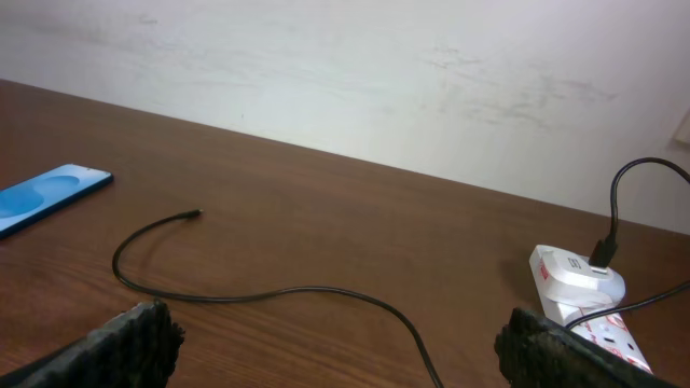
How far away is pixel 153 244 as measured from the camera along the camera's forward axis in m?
0.367

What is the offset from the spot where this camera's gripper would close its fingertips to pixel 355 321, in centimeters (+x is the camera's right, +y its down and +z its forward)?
(1.2, 8.1, 21.9)

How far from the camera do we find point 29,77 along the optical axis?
0.745 metres

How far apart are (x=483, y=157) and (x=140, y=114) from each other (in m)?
0.654

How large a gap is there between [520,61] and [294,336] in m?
0.486

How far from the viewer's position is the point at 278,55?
59.5 centimetres

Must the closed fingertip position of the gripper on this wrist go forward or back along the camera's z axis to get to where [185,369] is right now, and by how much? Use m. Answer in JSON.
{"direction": "forward", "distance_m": 0.159}

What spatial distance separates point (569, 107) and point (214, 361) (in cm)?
57.0

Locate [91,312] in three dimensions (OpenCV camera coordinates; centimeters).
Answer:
(-20.6, 9.8, 28.5)

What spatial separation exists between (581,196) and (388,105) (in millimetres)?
354

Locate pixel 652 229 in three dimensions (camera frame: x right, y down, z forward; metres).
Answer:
(0.502, 0.059, 0.560)

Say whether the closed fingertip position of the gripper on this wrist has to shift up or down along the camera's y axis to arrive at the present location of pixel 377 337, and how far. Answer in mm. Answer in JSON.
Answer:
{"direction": "down", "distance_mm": 91}

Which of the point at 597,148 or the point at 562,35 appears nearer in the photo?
the point at 562,35

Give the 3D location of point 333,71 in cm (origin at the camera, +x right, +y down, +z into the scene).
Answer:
(-1.4, -20.3, 58.5)

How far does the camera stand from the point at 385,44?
0.547 meters

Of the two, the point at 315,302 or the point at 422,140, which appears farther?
the point at 422,140

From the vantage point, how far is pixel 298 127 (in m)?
0.645

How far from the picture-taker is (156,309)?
8.7cm

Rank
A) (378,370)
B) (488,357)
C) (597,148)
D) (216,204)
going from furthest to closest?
(597,148), (216,204), (488,357), (378,370)

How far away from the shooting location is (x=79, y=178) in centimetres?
44.4

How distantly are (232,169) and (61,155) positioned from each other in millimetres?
242

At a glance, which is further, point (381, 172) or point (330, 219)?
point (381, 172)

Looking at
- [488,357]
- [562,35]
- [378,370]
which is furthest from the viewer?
[562,35]

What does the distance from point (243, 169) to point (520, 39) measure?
1.484ft

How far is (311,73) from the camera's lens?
0.595 m

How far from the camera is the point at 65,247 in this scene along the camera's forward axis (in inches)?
13.56

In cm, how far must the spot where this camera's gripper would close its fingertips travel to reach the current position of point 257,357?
20.9
